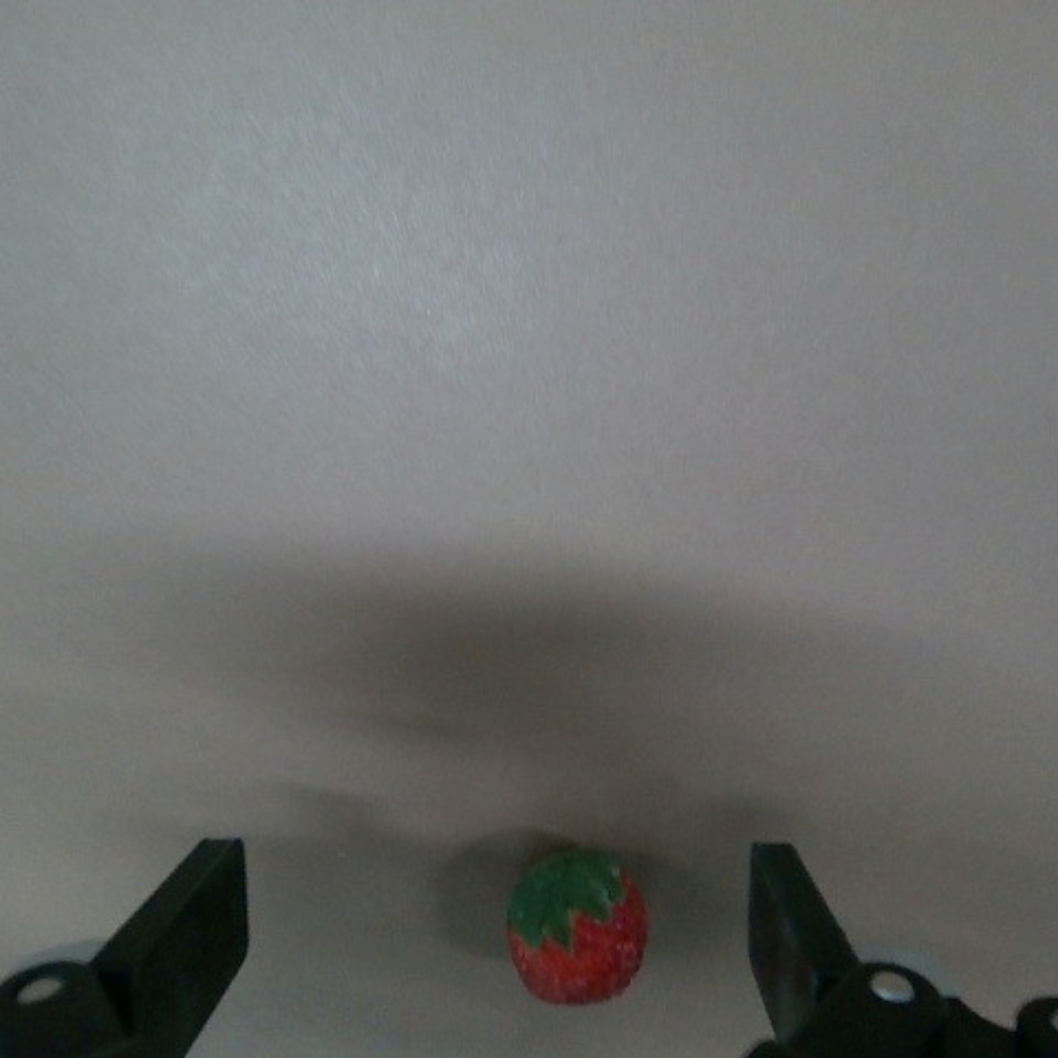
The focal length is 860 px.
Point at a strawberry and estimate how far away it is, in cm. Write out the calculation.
Location: (578, 924)
Edge pixels: (508, 926), (646, 926)
Size in pixels = 646 - 508 = 138 px
Real size ≈ 3.0 cm
Depth = focal length × real size / size in pixels = 860 × 3.0 / 138 = 18.7 cm
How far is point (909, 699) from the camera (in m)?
0.21
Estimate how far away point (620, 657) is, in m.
0.20
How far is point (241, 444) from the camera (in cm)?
18.6
